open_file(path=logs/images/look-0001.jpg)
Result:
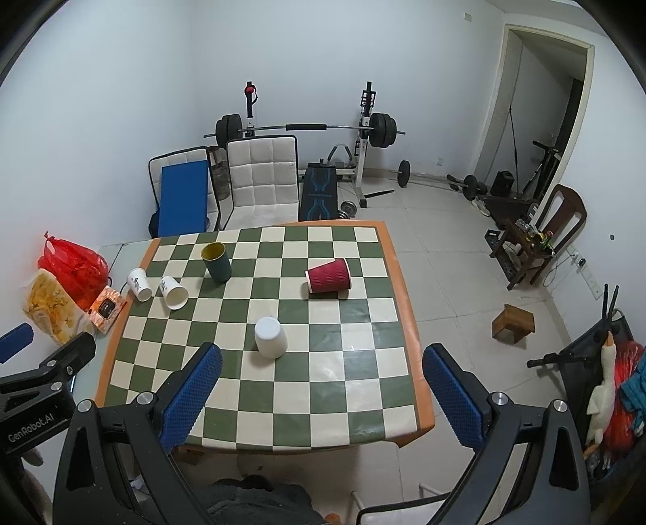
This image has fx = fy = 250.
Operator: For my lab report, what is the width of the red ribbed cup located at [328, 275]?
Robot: 3.1in
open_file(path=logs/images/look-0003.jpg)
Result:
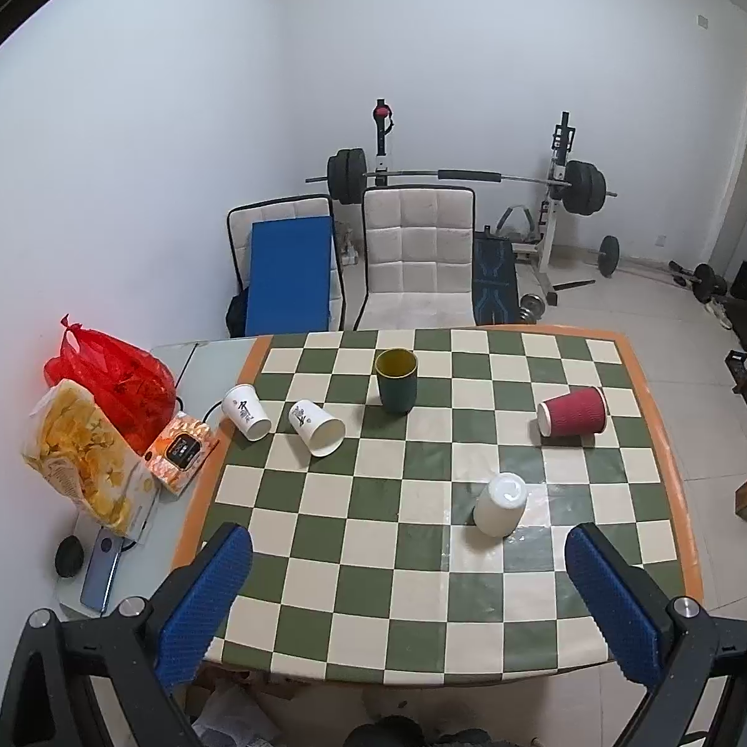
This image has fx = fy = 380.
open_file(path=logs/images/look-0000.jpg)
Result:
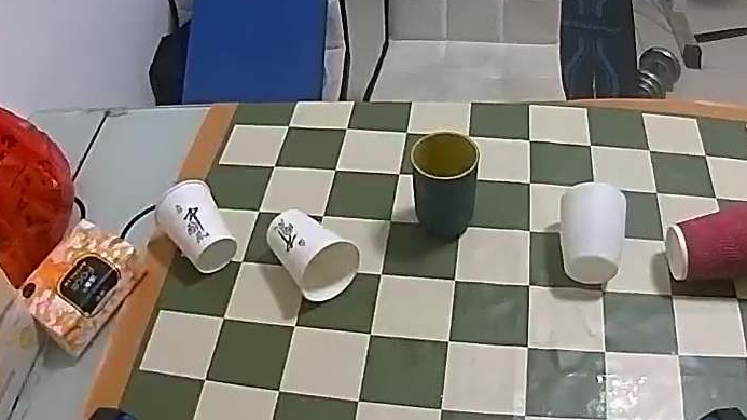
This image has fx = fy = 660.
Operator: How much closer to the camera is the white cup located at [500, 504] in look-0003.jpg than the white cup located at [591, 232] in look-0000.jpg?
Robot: 7.0in
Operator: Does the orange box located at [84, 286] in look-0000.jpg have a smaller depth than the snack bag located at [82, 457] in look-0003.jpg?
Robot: No
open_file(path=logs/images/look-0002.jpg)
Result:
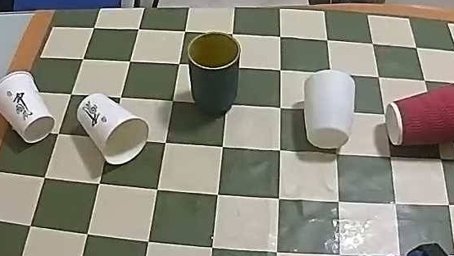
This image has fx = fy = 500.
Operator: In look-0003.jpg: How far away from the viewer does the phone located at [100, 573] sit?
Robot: 19.2in
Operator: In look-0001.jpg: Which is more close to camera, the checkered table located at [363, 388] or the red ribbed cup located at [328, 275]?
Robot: The checkered table
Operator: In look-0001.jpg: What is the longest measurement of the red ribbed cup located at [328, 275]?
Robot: 4.4in
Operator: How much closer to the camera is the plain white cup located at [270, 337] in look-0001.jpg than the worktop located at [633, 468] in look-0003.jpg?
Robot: 4.4in
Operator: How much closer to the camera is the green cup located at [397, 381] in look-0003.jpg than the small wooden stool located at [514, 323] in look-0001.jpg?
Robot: 23.4in
